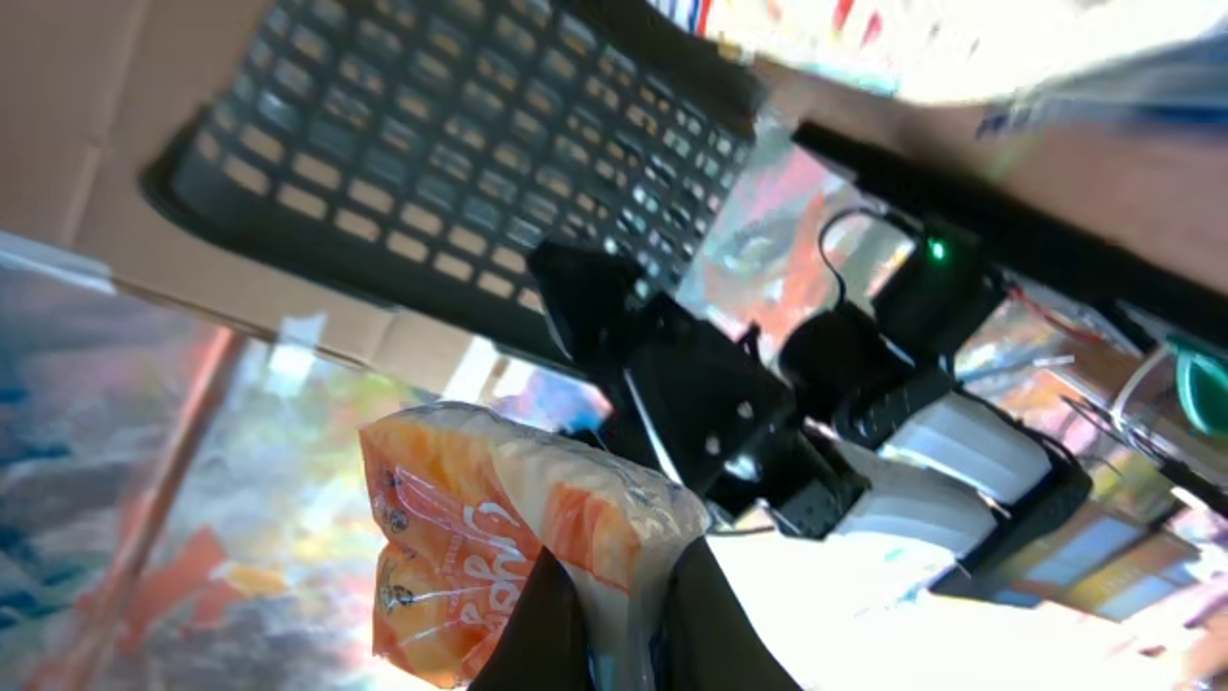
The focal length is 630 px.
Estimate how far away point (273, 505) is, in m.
1.01
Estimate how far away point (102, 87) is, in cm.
66.3
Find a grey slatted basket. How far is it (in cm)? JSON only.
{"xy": [432, 133], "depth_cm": 41.6}
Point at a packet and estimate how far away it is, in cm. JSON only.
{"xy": [492, 490], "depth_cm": 9.1}
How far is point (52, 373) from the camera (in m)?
0.80
